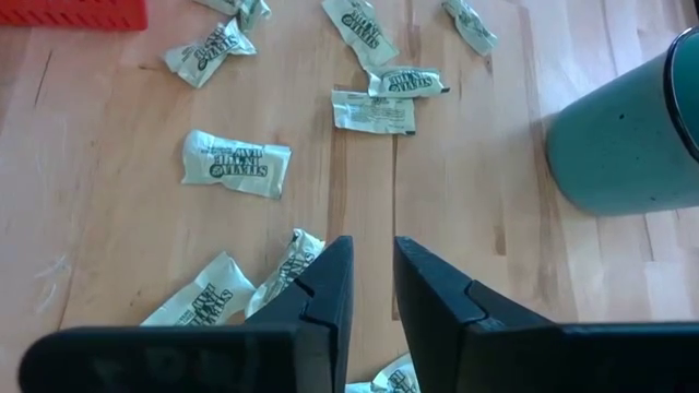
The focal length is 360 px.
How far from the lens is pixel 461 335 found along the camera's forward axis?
62 mm

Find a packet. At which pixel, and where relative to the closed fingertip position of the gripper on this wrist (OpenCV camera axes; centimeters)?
[286, 265], offset (-4.4, 2.1, 8.9)

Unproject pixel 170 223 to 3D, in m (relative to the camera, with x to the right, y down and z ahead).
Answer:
(-0.098, 0.016, 0.198)

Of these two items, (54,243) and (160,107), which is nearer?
(54,243)

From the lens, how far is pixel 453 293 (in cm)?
7.1

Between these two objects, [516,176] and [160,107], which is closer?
[160,107]

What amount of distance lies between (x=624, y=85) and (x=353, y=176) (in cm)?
18.6

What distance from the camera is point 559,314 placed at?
0.831 feet

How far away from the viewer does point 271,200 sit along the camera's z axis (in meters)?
0.215

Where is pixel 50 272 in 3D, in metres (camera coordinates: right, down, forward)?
(-0.149, 0.039, 0.177)

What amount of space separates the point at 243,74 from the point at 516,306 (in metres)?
0.214

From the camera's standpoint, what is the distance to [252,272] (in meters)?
0.203

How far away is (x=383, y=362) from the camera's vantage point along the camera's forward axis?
0.695 feet

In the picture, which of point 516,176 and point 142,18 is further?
point 516,176

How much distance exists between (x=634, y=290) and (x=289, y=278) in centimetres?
27.2

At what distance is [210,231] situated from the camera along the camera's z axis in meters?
0.202

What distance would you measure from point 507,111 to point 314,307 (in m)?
0.269

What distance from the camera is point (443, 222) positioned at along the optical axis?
244 millimetres
